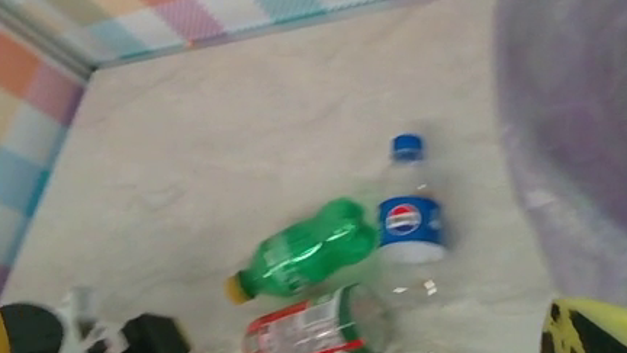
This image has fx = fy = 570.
Measured at the fingertips, my distance to the green bottle is 0.448 m.
With respect to the fingers, the lilac bag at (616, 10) is located on the right.
Aligning the fingers with the lilac bag, as seen in the wrist camera, takes a vertical move of 0.003 m up.
